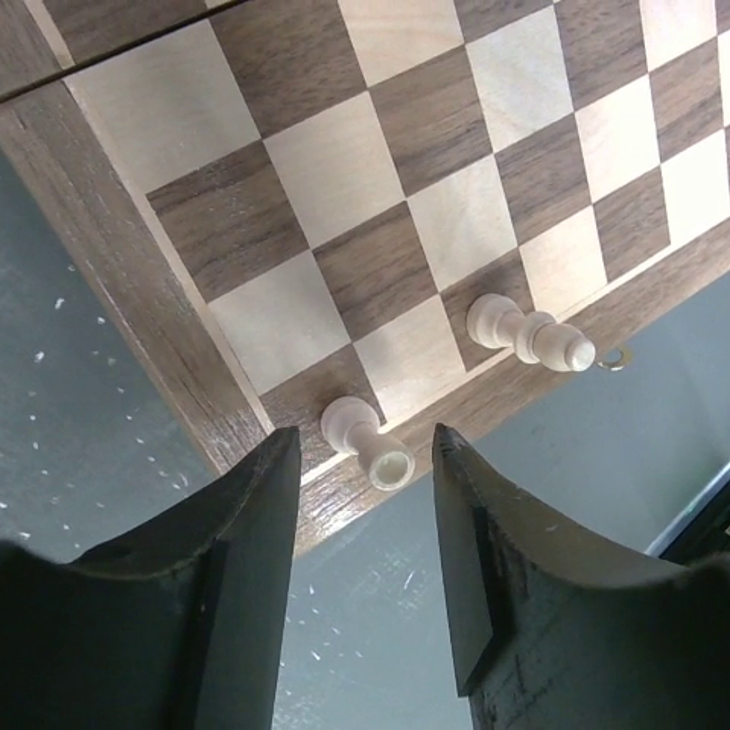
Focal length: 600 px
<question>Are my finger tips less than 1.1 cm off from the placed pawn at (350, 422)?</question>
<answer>Nope.</answer>
